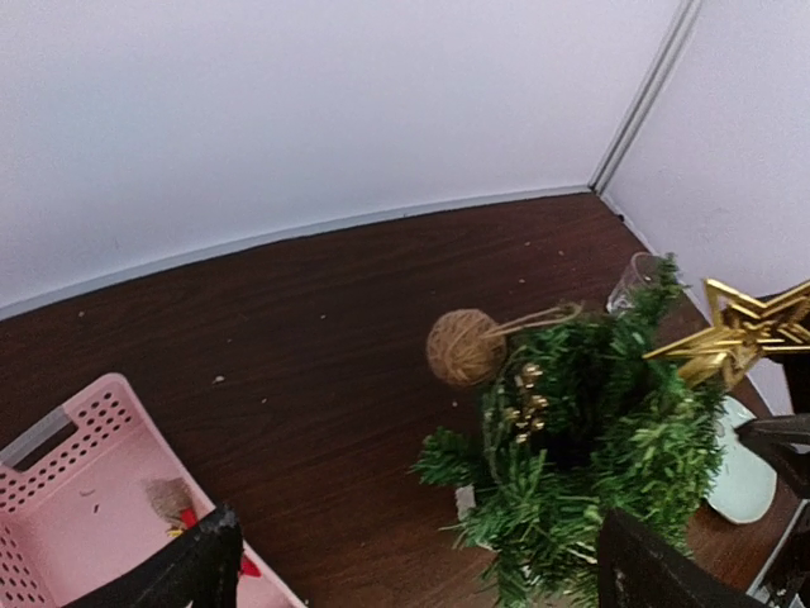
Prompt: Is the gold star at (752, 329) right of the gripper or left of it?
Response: Right

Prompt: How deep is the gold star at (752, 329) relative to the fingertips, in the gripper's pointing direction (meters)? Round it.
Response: Around 0.06 m

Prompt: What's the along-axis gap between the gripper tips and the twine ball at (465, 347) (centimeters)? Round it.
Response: Around 18 cm

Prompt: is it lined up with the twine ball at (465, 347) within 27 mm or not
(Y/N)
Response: N

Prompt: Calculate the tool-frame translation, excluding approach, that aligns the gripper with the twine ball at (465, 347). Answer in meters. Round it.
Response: Right: 0.03 m, down: 0.05 m

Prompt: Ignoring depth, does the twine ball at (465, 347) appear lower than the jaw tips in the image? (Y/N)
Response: N

